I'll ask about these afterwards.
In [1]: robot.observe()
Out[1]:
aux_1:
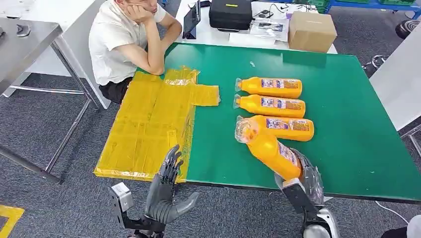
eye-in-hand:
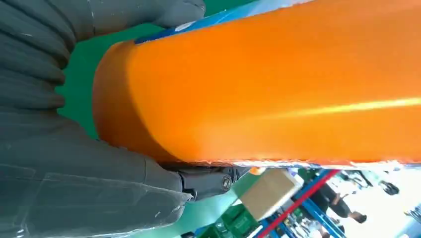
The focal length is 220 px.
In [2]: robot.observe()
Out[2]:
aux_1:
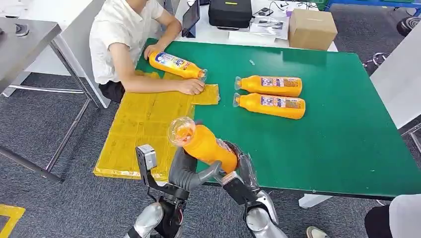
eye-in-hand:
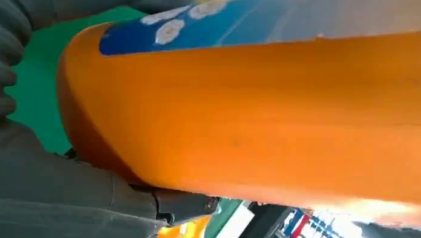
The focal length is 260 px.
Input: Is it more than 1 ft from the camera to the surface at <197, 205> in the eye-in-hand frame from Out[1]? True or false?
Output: true
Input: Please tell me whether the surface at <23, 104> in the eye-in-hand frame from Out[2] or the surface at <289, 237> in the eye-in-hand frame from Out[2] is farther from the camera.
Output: the surface at <289, 237> in the eye-in-hand frame from Out[2]
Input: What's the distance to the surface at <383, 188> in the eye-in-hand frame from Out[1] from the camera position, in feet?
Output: roughly 11.5 ft
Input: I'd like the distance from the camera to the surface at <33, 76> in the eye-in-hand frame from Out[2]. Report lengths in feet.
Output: roughly 0.7 ft
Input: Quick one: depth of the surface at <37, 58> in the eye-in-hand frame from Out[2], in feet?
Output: roughly 0.7 ft
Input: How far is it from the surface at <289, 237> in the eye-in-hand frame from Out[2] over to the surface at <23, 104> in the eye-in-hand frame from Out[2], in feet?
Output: roughly 8.3 ft
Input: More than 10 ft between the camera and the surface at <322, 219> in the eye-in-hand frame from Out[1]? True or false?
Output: false
